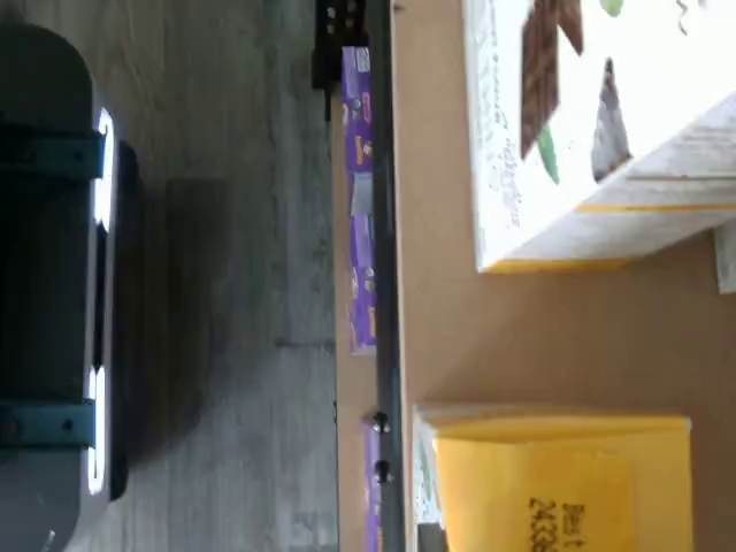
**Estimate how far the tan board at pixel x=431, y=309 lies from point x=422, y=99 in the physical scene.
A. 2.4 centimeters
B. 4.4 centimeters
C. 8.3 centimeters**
C. 8.3 centimeters

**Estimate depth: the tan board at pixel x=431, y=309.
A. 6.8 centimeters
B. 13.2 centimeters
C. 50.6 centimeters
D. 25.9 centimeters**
D. 25.9 centimeters

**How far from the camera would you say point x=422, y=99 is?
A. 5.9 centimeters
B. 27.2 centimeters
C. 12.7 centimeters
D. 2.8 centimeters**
B. 27.2 centimeters

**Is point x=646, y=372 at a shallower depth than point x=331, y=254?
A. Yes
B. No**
A. Yes

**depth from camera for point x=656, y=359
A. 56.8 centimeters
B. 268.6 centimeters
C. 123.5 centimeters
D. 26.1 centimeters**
D. 26.1 centimeters

